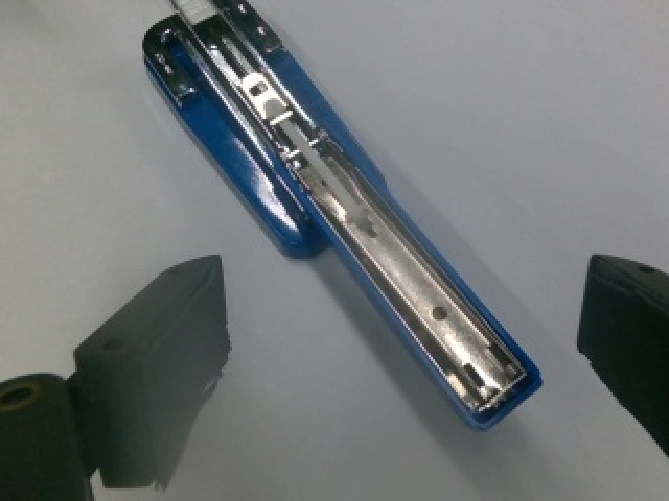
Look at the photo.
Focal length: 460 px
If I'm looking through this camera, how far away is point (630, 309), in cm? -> 7.9 cm
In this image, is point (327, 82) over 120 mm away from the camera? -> Yes
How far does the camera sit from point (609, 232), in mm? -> 170 mm
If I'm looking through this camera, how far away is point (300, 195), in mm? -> 153 mm
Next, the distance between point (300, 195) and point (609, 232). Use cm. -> 12.0 cm
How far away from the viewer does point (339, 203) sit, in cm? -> 14.8 cm
